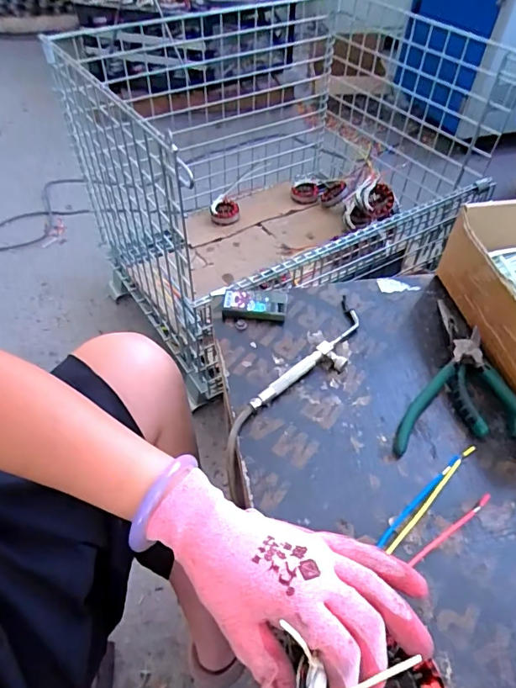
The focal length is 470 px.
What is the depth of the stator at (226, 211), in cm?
137.8
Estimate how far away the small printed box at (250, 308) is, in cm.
49.8
